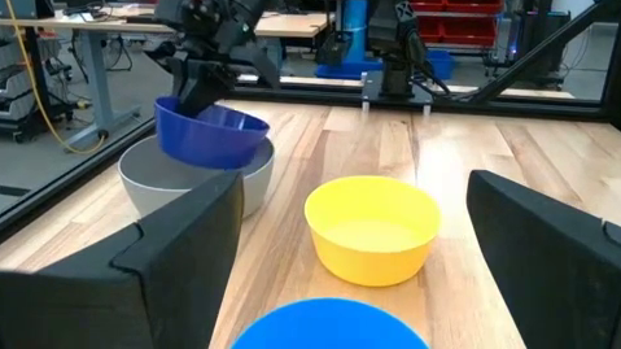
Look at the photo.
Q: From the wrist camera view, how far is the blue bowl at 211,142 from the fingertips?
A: Approximately 12.0 inches.
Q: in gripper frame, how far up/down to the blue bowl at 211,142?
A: Down 3.9 inches.
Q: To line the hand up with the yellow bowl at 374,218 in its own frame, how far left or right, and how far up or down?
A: Right 1.6 inches, down 7.1 inches.
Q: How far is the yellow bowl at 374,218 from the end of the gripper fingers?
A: Approximately 12.6 inches.
